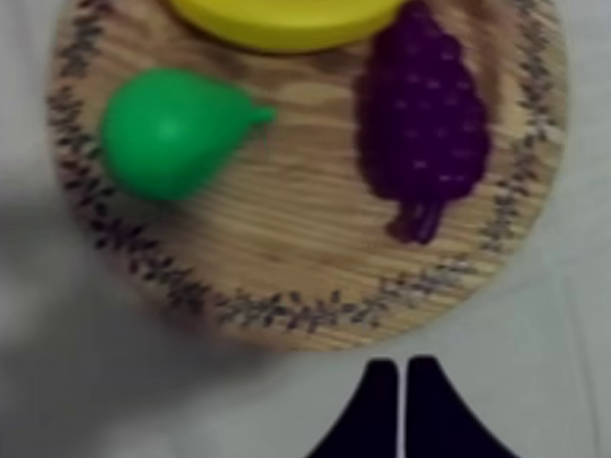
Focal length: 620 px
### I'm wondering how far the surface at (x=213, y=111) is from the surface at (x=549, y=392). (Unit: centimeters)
about 28.2 centimeters

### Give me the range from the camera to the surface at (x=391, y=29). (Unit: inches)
about 13.4 inches

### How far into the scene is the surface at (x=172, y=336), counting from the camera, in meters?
about 0.356 meters

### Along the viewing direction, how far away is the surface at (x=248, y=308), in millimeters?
about 351 millimeters

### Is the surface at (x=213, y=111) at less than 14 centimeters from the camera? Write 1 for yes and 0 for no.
0

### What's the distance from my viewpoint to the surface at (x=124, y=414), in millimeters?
about 354 millimeters

